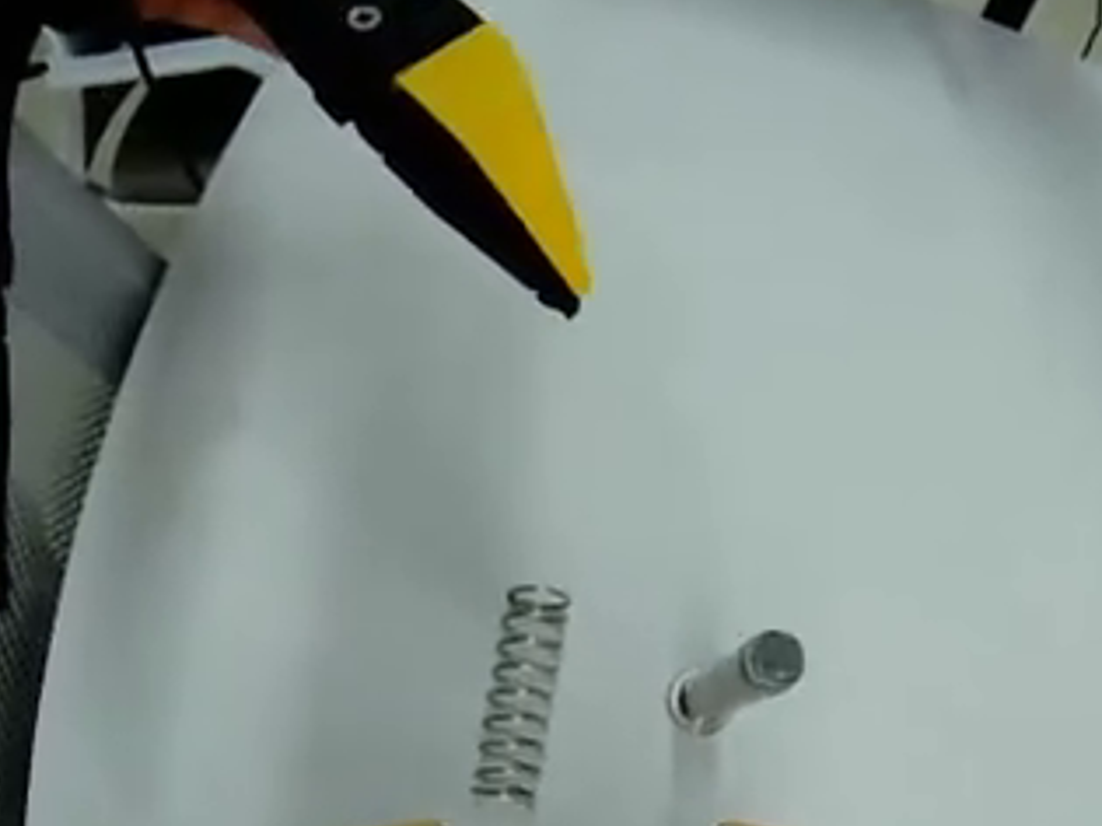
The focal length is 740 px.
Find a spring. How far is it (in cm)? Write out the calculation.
Position in the image: (526, 694)
Edge pixels: (503, 798), (538, 584)
Apparent size = √((538 − 503)² + (798 − 584)²) = 217 px
Actual size ≈ 5.4 cm
Depth = focal length × actual size / apparent size = 740 × 5.4 / 217 = 18.4 cm
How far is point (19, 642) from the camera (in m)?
0.185
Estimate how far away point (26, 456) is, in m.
0.186
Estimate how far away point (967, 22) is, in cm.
33.6
